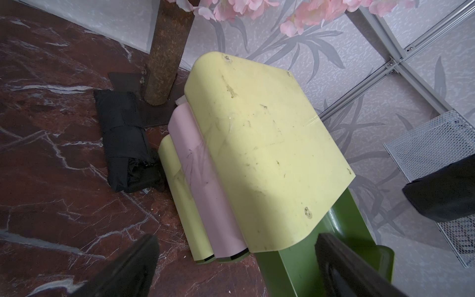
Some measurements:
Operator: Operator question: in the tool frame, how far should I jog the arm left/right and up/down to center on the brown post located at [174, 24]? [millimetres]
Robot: Left 95 millimetres / up 131 millimetres
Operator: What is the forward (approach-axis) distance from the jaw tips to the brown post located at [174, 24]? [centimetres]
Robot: 24.2 centimetres
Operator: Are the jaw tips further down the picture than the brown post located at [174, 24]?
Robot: Yes
